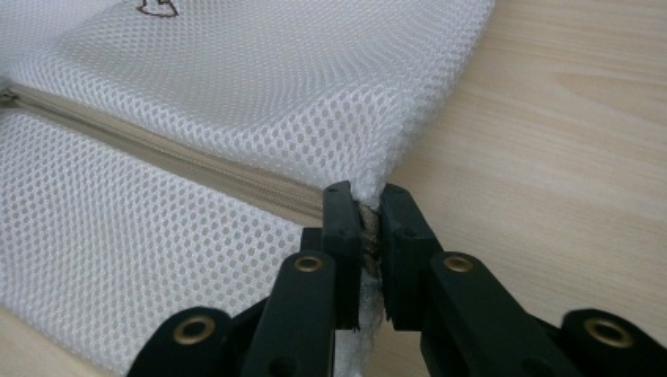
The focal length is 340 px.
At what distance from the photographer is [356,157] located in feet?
0.37

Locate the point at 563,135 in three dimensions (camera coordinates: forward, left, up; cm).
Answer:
(16.8, -11.4, 2.6)

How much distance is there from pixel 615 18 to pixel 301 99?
0.615ft

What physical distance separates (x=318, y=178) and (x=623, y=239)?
13.5cm

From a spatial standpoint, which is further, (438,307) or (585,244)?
(585,244)

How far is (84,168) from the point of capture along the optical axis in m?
0.16

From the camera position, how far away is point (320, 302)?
0.06 m

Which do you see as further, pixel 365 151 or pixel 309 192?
pixel 309 192

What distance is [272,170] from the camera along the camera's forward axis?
0.13 m

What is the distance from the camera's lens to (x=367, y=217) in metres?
0.10

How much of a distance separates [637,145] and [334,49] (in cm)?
15.5

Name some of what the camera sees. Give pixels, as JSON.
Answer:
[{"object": "mesh bag", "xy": [236, 95]}]

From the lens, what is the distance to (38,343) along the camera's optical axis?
0.544 ft

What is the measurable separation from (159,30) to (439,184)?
179 mm

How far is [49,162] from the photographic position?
0.543 ft

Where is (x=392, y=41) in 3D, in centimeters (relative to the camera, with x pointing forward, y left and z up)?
(17.6, -3.1, 7.6)

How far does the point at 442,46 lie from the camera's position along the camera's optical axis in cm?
14.2
